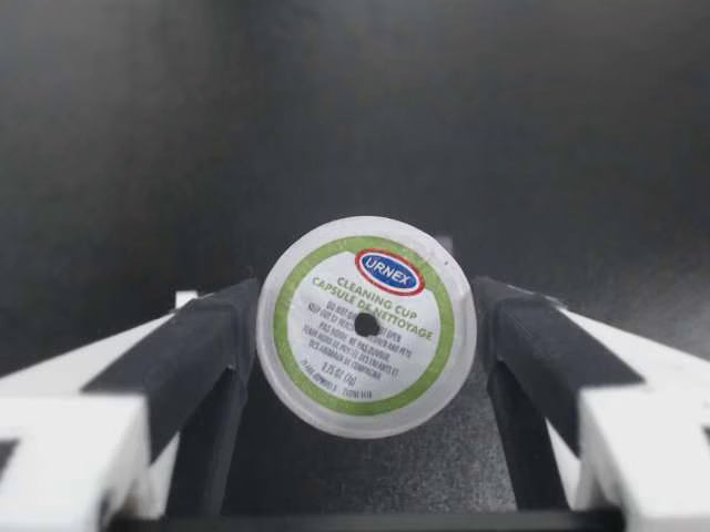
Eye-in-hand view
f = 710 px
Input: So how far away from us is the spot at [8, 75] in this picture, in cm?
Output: 33.0 centimetres.
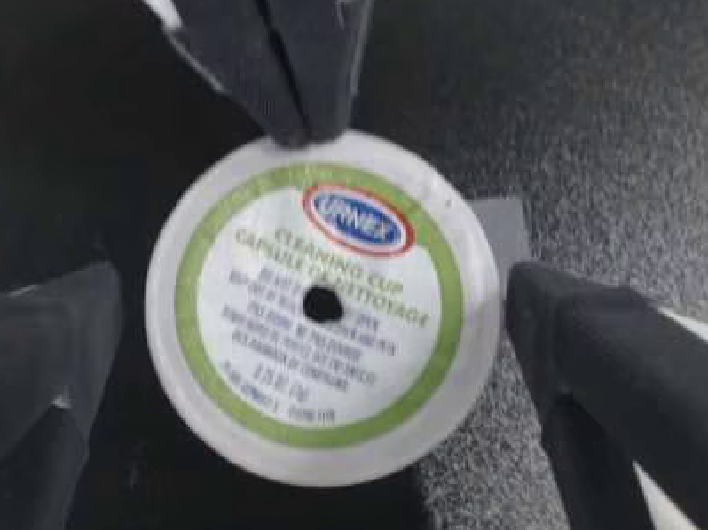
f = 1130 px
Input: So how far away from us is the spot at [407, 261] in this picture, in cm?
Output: 16.4 centimetres.
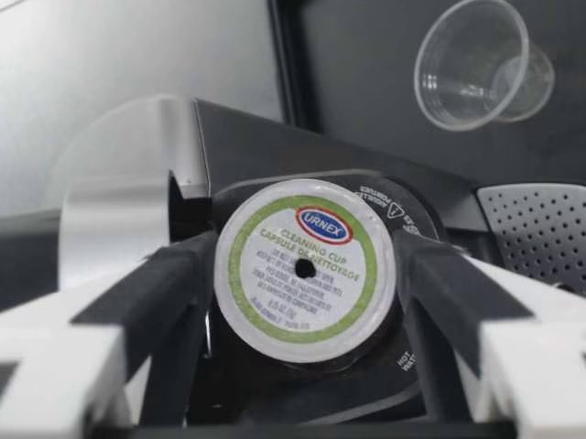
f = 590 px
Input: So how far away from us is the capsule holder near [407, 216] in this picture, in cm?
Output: 21.2 centimetres.
